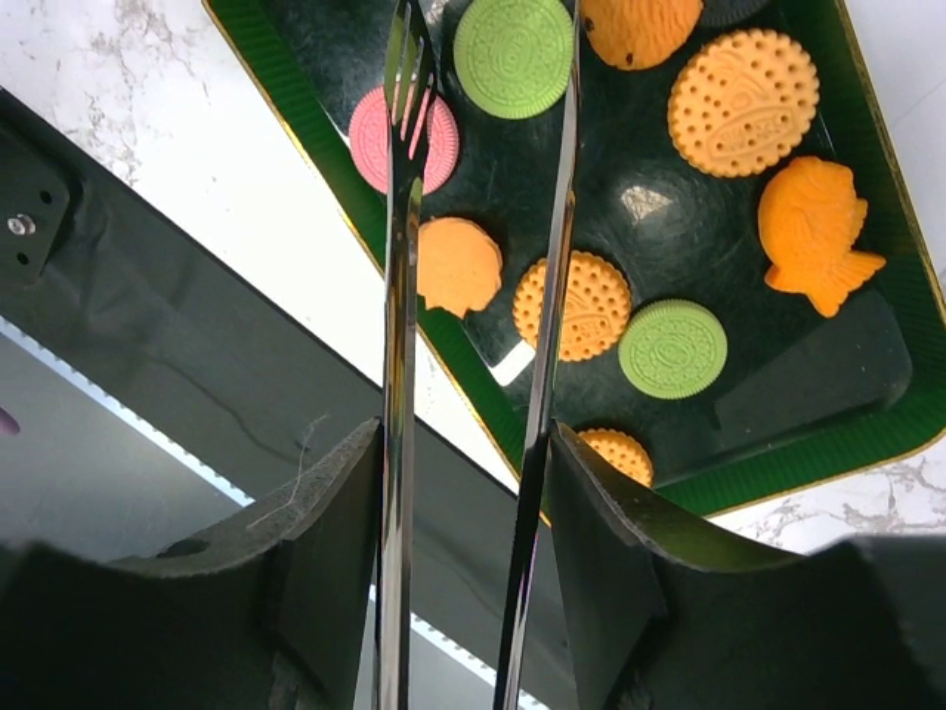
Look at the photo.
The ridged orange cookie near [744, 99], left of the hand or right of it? right
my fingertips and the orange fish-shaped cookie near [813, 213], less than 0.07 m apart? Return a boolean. false
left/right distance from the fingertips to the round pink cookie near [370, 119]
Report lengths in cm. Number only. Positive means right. -3.7
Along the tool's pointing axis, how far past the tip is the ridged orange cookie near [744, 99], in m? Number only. 0.113
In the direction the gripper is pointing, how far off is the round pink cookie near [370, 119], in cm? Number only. 13.8
